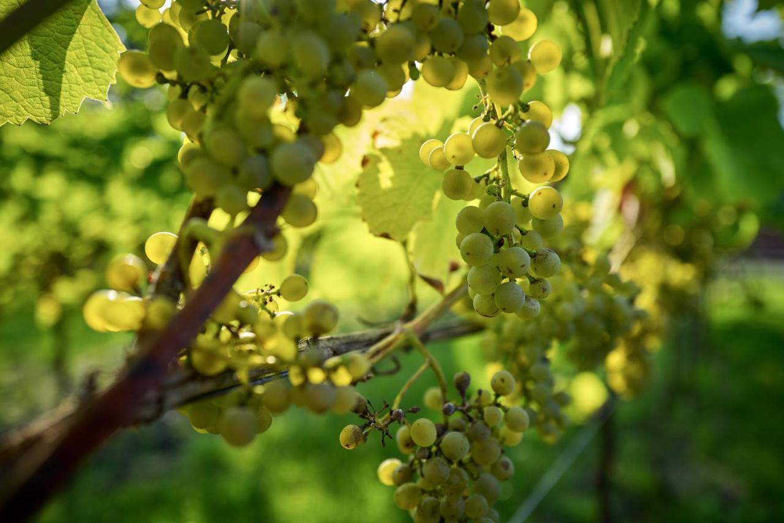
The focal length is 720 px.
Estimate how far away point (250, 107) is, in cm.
22.1
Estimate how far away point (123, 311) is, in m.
0.221
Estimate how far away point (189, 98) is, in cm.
27.3
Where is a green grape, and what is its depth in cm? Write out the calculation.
Position in the image: (293, 162)
Endpoints: (275, 179), (308, 147)
Size in pixels = √((308 - 275)² + (179 - 147)²) = 46 px
Physical size ≈ 1.4 cm
Depth = focal length × physical size / size in pixels = 720 × 1.4 / 46 = 21.9 cm
